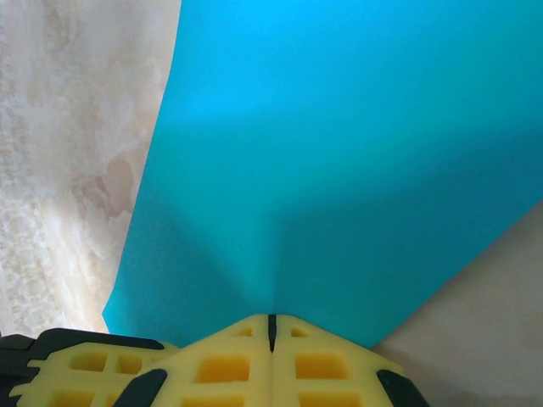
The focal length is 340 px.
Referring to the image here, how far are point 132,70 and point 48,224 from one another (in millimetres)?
162

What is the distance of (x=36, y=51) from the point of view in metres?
0.19

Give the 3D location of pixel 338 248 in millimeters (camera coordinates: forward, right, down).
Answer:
(77, 15, 10)

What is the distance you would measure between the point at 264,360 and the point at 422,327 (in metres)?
0.03

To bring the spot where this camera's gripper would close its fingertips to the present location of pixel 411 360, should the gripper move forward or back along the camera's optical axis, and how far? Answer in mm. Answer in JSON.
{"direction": "back", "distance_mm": 22}

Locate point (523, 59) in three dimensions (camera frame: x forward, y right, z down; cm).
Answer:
(5.0, 3.8, -2.3)

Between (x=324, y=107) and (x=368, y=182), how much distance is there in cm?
1.9

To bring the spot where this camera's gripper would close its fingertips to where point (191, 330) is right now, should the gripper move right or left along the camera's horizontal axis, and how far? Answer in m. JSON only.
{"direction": "left", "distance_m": 0.031}

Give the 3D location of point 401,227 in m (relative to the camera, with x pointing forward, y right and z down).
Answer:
(0.067, 0.026, 0.004)

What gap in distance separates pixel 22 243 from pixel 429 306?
1.132 ft

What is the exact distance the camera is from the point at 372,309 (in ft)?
0.24

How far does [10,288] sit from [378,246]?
45.2cm

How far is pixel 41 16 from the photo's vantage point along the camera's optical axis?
0.17m

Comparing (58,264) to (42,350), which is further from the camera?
(58,264)

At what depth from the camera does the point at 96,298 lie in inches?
7.61

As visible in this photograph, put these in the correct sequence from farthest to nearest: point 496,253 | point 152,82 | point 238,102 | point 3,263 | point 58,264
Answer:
point 3,263 → point 58,264 → point 152,82 → point 238,102 → point 496,253

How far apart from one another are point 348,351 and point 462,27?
0.06m

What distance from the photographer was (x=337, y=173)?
0.07 meters

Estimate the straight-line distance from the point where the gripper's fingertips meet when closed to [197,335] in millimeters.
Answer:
44

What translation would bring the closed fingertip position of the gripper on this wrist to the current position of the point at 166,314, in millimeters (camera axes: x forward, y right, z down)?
(44, -44, 9)

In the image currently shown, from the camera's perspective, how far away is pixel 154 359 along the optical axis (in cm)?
11.1

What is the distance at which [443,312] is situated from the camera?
0.212 feet

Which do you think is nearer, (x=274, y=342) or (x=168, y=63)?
(x=274, y=342)

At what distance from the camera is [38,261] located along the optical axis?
0.883 ft

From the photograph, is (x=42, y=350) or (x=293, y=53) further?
(x=42, y=350)

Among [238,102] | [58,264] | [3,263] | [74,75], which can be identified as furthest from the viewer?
[3,263]

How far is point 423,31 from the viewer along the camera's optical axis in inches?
2.30
